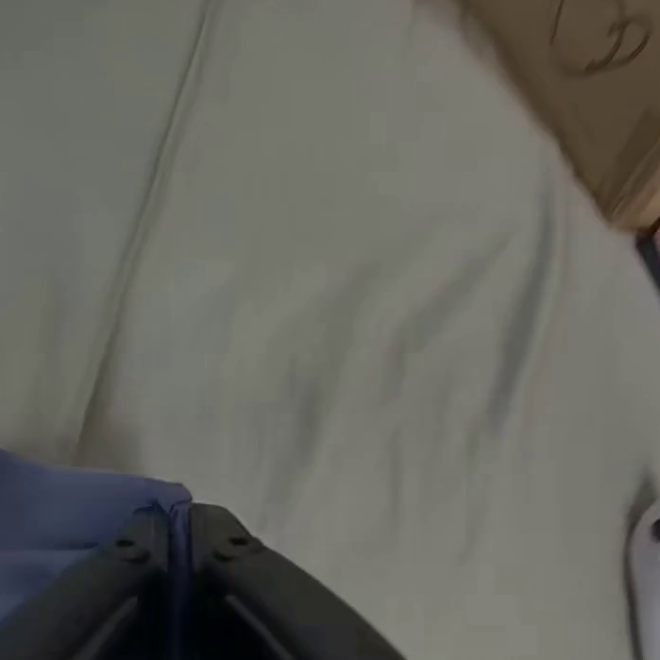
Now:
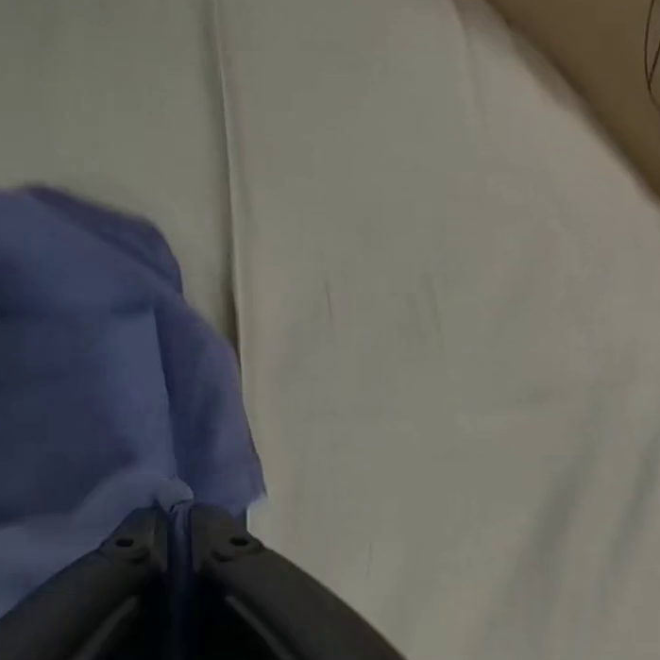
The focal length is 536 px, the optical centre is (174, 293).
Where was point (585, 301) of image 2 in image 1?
[439, 165]
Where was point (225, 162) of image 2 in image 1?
[199, 60]
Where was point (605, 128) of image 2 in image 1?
[518, 80]
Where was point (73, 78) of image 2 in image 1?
[117, 10]
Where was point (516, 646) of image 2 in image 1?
[323, 338]
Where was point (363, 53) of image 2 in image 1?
[322, 11]
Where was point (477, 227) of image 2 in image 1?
[362, 111]
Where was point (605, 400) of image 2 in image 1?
[436, 220]
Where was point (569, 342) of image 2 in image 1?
[414, 182]
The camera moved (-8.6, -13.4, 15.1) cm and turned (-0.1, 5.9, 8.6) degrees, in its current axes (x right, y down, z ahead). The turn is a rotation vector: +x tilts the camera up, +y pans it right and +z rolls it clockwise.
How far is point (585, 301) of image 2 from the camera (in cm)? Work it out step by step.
In image 1: (439, 165)
Lens distortion: too large to triangulate
Depth by eye: about 25.1 cm
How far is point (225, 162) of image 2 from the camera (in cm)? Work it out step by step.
In image 1: (199, 60)
Lens distortion: too large to triangulate
Depth by eye: about 30.4 cm
